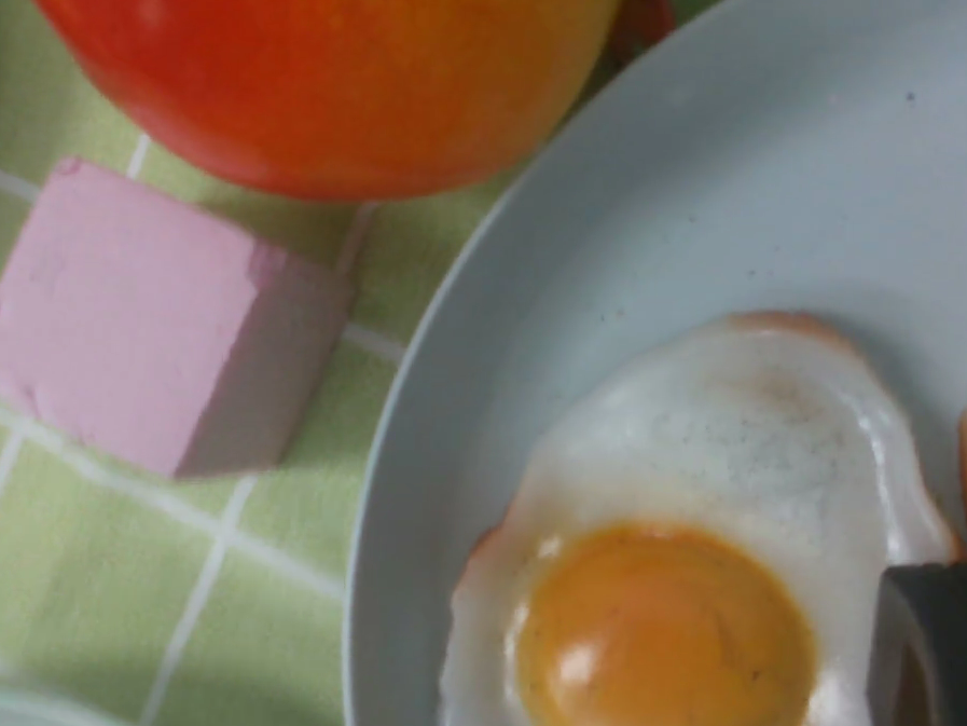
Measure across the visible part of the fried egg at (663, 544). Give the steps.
Physical size ≈ 6.3 cm
Endpoints: (478, 544), (955, 544)
Size in pixels = 955 − 478 = 477 px
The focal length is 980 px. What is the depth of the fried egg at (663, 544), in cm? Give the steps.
Distance = focal length × physical size / size in pixels = 980 × 6.3 / 477 = 12.9 cm
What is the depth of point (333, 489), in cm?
15.8
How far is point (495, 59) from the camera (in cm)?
10.7
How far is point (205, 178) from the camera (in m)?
0.17
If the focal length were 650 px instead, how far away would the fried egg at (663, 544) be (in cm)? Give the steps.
Distance = focal length × physical size / size in pixels = 650 × 6.3 / 477 = 8.6 cm
